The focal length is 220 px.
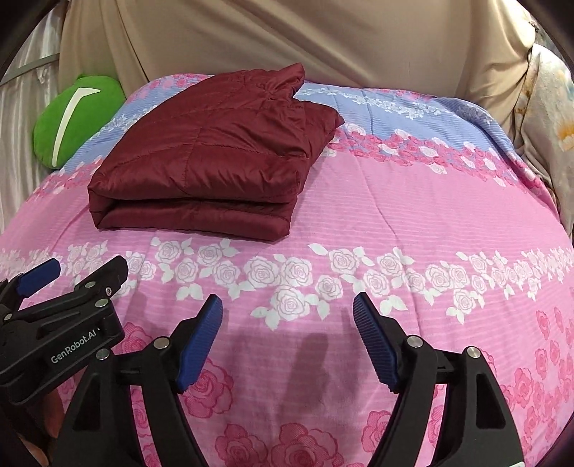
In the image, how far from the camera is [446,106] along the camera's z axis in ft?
1.41

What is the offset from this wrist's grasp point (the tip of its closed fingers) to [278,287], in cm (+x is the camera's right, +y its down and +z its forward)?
(-0.6, -0.5, 2.5)

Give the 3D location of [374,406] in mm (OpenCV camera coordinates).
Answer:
(51, 95, 95)

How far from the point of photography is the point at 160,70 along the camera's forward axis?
1.432ft

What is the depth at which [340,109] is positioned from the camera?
1.258 ft

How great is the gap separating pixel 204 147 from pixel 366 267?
6.42 inches

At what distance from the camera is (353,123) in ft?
1.20

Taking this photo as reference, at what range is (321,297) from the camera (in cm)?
14.9

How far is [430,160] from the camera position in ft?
0.99

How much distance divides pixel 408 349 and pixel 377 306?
0.08m

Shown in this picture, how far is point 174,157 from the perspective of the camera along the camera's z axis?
0.16m

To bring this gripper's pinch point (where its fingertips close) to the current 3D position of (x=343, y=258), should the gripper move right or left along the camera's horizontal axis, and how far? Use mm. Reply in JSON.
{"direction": "right", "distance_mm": 44}

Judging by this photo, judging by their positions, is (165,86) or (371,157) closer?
(371,157)

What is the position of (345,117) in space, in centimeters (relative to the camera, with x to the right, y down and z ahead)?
(11.4, -23.9, 37.2)

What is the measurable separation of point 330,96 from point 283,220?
1.304ft

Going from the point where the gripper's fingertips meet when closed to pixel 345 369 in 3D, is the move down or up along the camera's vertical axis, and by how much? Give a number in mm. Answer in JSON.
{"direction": "down", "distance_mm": 39}

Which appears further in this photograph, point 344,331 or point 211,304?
point 344,331

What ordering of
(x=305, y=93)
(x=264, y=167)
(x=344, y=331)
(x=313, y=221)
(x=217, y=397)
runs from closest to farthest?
(x=217, y=397) < (x=344, y=331) < (x=264, y=167) < (x=313, y=221) < (x=305, y=93)

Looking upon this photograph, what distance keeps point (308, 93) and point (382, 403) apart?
1.771 feet

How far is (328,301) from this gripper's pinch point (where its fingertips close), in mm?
33

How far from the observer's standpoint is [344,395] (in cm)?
10.3

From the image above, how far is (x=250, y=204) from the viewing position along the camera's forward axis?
17.6cm

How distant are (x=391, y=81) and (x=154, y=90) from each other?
66.9cm

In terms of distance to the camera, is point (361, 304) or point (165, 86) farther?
point (165, 86)

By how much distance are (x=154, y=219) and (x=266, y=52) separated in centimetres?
52.9

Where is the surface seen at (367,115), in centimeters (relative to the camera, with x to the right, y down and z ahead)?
(16.5, -25.5, 38.1)

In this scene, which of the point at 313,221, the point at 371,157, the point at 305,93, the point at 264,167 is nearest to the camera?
the point at 264,167
